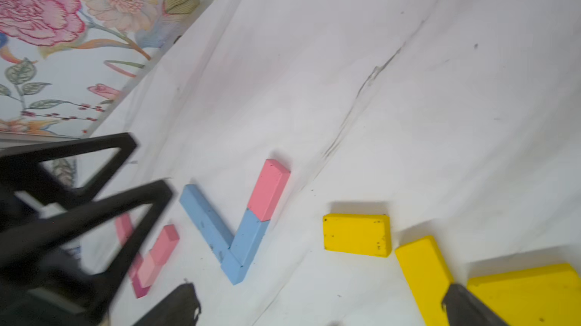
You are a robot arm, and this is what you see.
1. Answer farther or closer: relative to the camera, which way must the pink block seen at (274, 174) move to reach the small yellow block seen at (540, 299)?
closer
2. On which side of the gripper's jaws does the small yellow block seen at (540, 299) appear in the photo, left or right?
right
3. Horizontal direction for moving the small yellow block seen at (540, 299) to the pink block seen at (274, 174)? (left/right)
left
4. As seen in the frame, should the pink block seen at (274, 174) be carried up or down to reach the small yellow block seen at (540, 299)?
down
